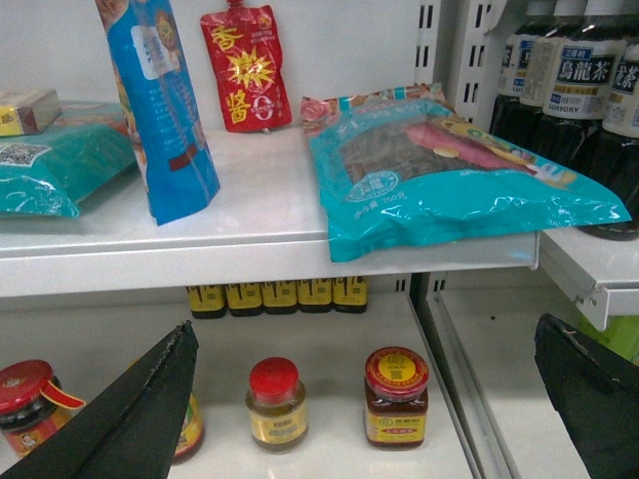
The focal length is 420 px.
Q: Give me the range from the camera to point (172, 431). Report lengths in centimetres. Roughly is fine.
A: I'd estimate 9 cm.
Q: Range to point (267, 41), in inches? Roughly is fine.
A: I'd estimate 21 in.
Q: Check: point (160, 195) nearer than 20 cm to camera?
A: no
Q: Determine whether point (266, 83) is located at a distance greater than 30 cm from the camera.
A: yes
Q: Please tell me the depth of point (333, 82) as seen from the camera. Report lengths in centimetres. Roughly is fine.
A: Looks like 58 cm.
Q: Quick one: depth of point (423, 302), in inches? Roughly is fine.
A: I'd say 31 in.
